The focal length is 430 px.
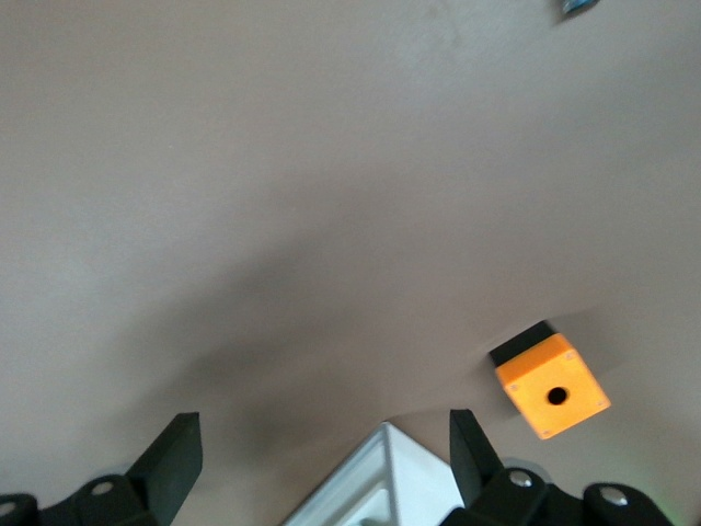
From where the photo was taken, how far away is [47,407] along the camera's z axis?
0.502 m

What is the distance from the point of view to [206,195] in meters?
0.415

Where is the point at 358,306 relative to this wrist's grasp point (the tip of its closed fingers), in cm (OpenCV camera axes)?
(1.7, -1.6, 28.2)

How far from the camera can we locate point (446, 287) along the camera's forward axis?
0.435 meters

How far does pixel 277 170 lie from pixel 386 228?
0.389 feet

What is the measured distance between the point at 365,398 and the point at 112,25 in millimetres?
441

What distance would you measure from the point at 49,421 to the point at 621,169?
687 mm

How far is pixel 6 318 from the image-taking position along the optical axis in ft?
1.529

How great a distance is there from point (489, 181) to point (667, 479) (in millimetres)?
430

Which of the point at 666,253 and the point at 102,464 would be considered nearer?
the point at 666,253

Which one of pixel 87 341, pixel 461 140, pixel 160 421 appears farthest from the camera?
pixel 160 421

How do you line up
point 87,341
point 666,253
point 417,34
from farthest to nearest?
point 87,341
point 666,253
point 417,34

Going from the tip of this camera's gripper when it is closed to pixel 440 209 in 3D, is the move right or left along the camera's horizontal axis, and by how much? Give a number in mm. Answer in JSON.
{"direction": "right", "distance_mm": 96}

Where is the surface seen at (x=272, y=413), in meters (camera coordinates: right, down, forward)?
(-0.094, 0.174, 0.493)

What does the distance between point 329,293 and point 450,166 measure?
0.573ft

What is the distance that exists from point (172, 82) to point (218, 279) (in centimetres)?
19.2

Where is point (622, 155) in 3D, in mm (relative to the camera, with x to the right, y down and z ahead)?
(249, -101, 387)

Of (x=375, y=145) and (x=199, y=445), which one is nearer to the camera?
(x=199, y=445)

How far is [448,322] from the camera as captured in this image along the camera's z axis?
44.8cm

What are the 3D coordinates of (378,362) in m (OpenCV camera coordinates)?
(0.028, 0.107, 0.466)

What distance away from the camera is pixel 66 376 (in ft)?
1.598

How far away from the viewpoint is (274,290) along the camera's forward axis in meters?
0.444

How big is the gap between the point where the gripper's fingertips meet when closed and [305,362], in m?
0.312

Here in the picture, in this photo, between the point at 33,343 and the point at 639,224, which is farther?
the point at 33,343

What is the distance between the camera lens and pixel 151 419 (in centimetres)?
50.2

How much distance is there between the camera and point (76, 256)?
440mm

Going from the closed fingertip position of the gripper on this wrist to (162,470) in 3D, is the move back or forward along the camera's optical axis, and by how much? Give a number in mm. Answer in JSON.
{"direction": "back", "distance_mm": 45}
